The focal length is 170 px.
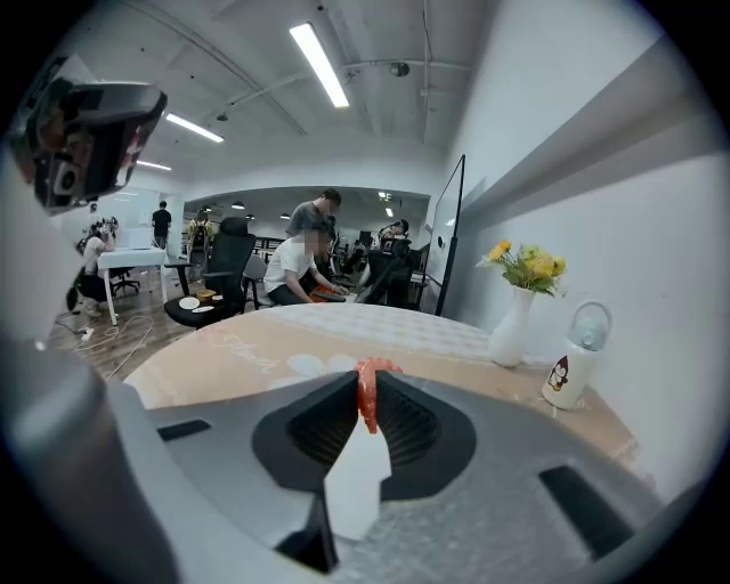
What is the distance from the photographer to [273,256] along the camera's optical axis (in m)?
1.44

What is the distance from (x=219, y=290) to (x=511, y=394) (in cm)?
191.8

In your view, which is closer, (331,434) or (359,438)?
(331,434)

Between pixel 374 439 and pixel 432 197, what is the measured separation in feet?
10.95

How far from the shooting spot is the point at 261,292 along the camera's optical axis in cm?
156.9

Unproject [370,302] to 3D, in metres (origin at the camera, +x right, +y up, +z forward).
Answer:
(0.023, -0.110, 1.305)

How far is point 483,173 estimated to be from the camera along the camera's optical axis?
2.996 feet

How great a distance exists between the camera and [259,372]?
0.815 feet

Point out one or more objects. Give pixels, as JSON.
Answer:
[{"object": "small orange-red shrimp", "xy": [367, 392]}]

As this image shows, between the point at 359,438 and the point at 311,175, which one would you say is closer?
the point at 359,438

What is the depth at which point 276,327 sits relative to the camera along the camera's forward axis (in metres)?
0.42

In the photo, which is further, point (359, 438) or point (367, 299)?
point (367, 299)

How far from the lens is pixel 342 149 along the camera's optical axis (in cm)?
290.5

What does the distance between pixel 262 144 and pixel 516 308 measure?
561.2 centimetres

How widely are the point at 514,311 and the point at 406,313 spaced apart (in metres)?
0.43

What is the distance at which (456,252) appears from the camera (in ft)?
6.45

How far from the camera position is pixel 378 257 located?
177.2 cm

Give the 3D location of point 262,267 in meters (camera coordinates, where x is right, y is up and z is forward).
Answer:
(-1.112, 0.224, 1.662)
